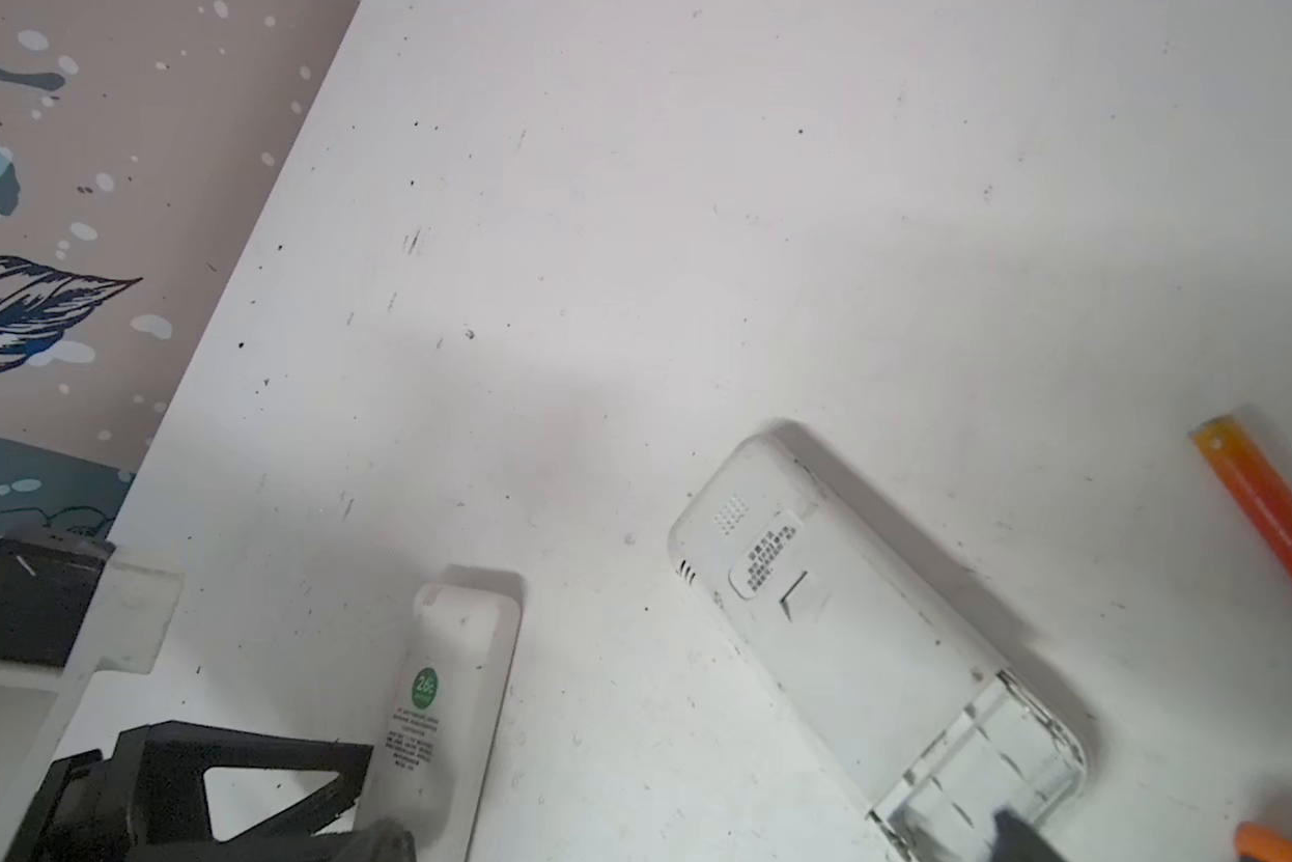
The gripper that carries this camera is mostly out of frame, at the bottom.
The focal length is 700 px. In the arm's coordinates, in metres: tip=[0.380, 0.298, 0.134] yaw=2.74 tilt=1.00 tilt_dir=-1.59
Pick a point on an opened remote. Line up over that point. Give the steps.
Opened remote: at (871, 663)
Spot straight below the gripper: (903, 822)
Error right in the image: about -0.003 m
Error up in the image: about 0.037 m
Image right, in the arm's axes = (cos(yaw), sin(yaw)) = (cos(2.74), sin(2.74)) = (-0.920, 0.391)
Image up, in the arm's axes = (-sin(yaw), cos(yaw)) = (-0.391, -0.920)
Move = error right * image right + error up * image up = -0.003 * (-0.920, 0.391) + 0.037 * (-0.391, -0.920) = (-0.012, -0.035) m
New position = tip + move = (0.380, 0.298) + (-0.012, -0.035) = (0.368, 0.263) m
Length of the move = sqrt((-0.012)^2 + (-0.035)^2) = 0.037 m
Lined up to begin with (within 0.02 m)? 0.037 >= 0.02, so no
